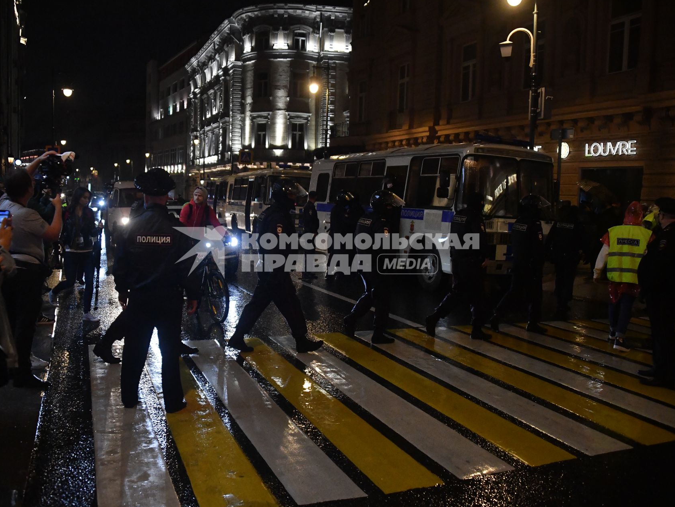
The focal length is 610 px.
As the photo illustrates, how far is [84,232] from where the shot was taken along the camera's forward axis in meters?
9.15

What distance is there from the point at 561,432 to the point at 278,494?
8.31ft

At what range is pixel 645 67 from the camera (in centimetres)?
1729

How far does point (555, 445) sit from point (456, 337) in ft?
12.0

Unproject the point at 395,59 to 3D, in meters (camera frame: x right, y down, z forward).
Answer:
(2.74, -9.22, 29.21)

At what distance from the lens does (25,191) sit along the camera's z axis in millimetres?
5439

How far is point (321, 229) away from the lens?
17603 mm

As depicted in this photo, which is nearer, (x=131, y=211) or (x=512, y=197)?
(x=131, y=211)

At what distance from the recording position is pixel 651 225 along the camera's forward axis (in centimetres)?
1104

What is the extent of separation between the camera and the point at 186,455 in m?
4.44

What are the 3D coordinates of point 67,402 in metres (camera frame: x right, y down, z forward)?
(-2.47, 1.35, 5.55)

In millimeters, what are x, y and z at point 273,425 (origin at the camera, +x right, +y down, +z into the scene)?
(-532, 1425, 5077)

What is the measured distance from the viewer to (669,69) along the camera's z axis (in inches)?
659

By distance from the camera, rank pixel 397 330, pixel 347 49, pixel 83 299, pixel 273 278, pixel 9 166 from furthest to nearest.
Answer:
pixel 347 49, pixel 9 166, pixel 83 299, pixel 397 330, pixel 273 278

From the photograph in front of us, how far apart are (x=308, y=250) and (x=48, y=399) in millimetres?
10749

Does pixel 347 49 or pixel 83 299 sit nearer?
pixel 83 299

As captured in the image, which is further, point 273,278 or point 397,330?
point 397,330

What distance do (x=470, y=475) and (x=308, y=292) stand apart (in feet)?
26.5

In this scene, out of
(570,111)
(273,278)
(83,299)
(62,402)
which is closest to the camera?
(62,402)

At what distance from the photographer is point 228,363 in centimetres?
691

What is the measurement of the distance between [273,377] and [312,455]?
6.55ft

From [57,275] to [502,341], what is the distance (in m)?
10.8

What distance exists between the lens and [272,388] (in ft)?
19.9
